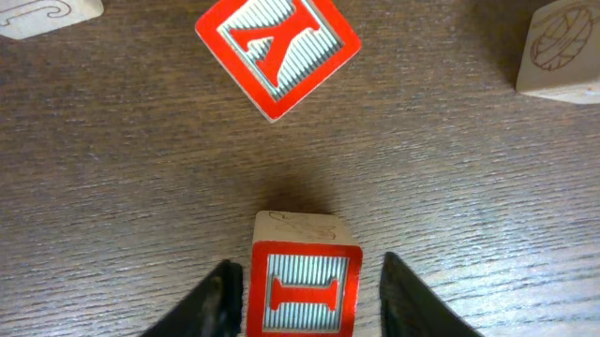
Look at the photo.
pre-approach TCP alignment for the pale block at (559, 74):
right 0.083 metres; up 0.057 metres
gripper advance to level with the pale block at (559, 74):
0.028 metres
